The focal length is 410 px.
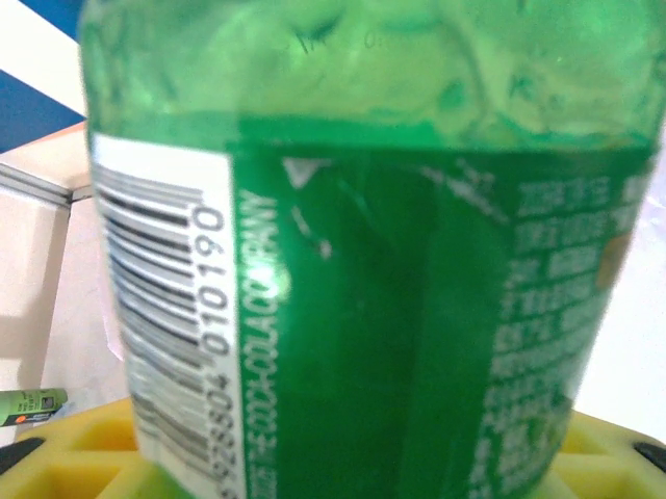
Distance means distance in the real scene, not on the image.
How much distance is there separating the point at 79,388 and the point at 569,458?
2.475ft

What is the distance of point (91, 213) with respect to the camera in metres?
0.752

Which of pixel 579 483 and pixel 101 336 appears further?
pixel 101 336

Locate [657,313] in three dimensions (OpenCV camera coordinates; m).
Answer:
(0.292, 0.057, 0.362)

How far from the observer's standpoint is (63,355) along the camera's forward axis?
682mm

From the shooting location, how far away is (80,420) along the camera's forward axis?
69 millimetres

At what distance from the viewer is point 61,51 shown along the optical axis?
469 millimetres

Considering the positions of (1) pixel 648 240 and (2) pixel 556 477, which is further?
(1) pixel 648 240

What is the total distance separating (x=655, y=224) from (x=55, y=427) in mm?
473

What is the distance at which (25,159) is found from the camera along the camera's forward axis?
0.704 metres

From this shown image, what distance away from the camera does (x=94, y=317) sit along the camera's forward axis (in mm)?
674

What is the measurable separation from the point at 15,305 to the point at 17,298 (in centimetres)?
1.2

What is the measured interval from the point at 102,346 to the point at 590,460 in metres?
0.724

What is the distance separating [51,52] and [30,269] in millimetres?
466

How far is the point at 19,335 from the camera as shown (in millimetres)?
733

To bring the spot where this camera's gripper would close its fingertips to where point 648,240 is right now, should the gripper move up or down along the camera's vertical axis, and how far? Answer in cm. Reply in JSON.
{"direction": "up", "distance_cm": 4.2}

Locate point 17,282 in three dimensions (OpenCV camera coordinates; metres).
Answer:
(-0.576, 0.060, 0.742)

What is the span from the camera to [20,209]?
0.761 m

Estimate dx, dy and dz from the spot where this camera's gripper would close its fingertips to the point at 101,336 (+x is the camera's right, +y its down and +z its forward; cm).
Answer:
(-37.2, 10.7, 56.2)

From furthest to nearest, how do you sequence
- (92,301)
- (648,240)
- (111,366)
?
1. (92,301)
2. (111,366)
3. (648,240)

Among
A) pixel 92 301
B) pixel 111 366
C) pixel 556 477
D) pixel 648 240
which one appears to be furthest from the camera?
pixel 92 301

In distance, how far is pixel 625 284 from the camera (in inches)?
14.85

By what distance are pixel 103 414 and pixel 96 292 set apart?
2.341 ft

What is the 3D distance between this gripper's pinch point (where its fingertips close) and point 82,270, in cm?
76.5

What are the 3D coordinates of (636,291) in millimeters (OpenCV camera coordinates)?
(281, 39, 372)

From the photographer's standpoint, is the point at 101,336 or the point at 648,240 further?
the point at 101,336

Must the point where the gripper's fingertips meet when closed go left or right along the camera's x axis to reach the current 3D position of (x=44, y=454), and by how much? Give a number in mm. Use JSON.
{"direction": "left", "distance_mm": 44}
